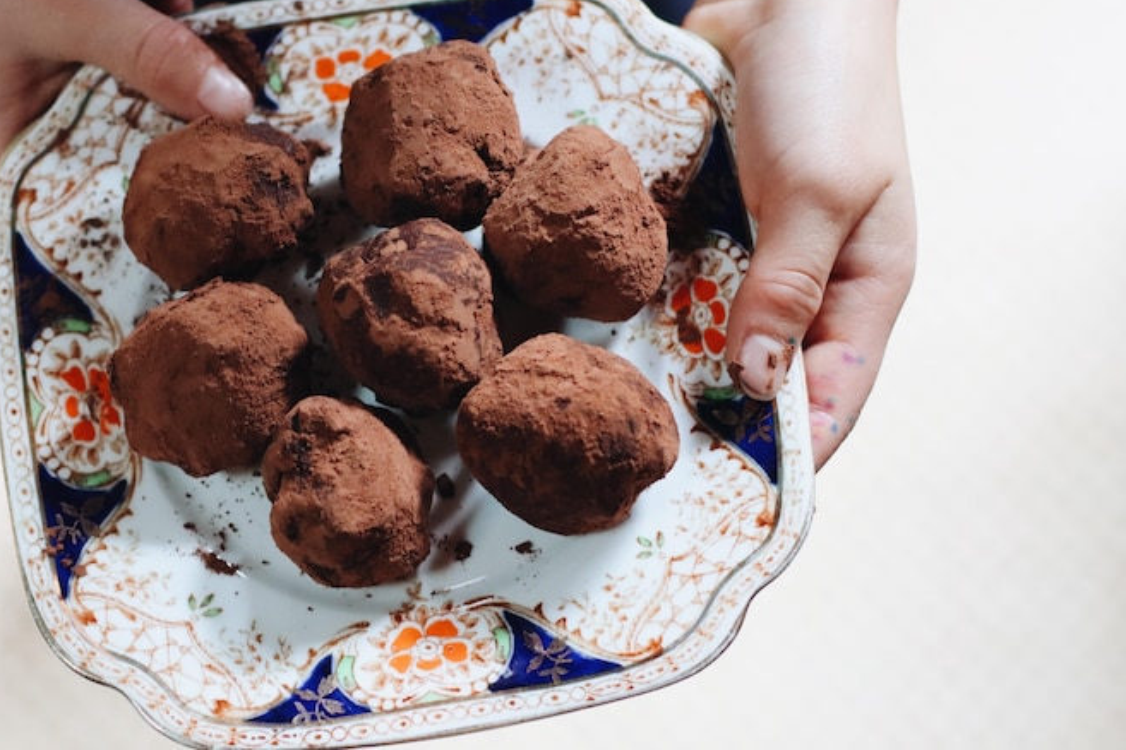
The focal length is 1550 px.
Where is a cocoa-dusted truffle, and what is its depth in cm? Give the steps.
Pixel: (566, 434)
Edges: (460, 413), (677, 456)
Size in the image = sqrt((677 - 460)**2 + (456 - 413)**2) = 221 px
Actual size ~ 4.7 cm
Distance = focal length * actual size / size in the image = 1550 * 4.7 / 221 = 33.0 cm
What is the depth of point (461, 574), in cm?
35.1
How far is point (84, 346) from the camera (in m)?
0.367
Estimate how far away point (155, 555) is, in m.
0.356
